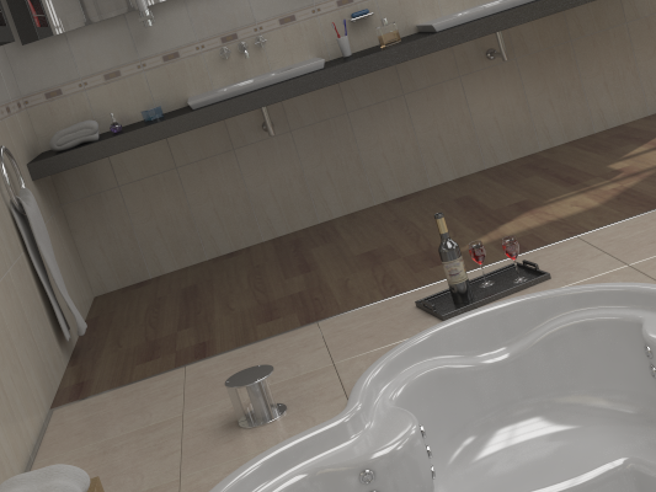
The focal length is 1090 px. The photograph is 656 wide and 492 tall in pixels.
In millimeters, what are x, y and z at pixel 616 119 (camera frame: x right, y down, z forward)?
(1503, -659, 5694)

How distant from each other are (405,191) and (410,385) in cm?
247

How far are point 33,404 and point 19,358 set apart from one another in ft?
0.54

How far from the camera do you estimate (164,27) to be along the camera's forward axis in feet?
17.5

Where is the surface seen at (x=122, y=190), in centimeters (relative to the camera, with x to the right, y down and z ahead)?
(-103, -28, 547)

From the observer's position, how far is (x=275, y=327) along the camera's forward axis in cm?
405

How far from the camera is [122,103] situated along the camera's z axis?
212 inches

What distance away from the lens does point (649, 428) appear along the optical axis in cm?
324

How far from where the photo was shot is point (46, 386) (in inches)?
157

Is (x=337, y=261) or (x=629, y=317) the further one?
(x=337, y=261)

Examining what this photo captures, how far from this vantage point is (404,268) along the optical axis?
430 cm

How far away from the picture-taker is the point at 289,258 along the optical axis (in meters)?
5.06

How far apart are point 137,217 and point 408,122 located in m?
1.46

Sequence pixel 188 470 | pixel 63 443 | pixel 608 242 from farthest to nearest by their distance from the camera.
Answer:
1. pixel 608 242
2. pixel 63 443
3. pixel 188 470

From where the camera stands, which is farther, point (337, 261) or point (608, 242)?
point (337, 261)

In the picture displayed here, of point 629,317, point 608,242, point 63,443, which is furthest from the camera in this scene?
point 608,242

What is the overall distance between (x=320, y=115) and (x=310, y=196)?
42 cm

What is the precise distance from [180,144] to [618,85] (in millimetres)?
2282

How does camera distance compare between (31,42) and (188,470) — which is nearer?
(188,470)

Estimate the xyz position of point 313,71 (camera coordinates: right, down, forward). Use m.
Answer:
(-0.07, -0.81, 5.03)

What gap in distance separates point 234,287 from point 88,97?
1300 mm

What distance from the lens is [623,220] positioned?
4.01m

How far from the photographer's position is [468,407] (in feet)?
11.3
